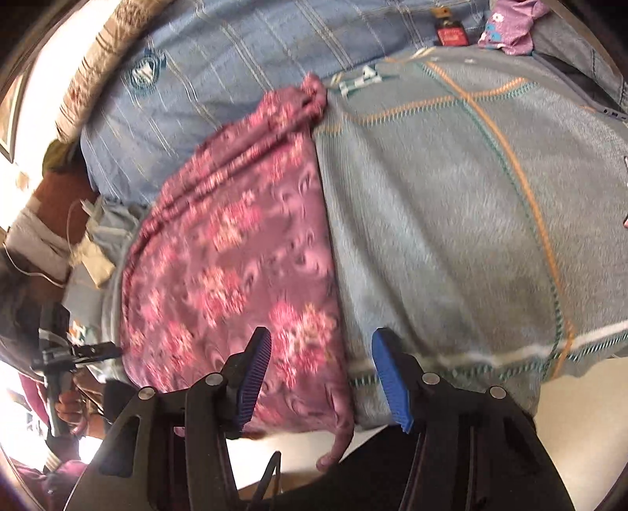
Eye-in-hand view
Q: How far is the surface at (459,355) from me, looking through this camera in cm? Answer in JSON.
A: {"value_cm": 10.7}
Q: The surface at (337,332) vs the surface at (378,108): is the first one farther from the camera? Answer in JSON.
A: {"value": false}
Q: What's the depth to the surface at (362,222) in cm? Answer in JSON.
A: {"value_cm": 15.9}
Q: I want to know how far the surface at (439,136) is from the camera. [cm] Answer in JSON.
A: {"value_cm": 15.1}
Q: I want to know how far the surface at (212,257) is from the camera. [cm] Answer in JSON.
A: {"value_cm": 22.7}
